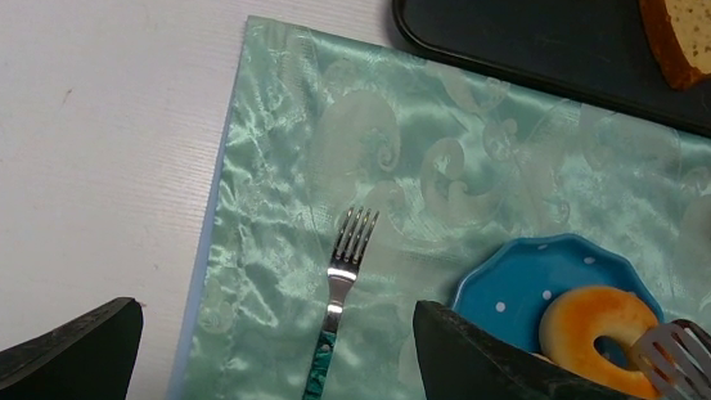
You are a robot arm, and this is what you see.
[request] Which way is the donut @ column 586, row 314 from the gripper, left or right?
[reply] right
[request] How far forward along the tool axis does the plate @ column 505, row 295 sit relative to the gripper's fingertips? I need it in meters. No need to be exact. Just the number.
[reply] 0.15
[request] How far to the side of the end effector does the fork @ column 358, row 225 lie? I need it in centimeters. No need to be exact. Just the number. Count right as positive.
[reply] 6
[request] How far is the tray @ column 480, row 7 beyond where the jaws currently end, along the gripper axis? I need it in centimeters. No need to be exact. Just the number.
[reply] 35
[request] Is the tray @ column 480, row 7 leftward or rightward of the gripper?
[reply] right
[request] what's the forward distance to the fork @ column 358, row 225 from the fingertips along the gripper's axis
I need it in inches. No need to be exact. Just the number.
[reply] 7
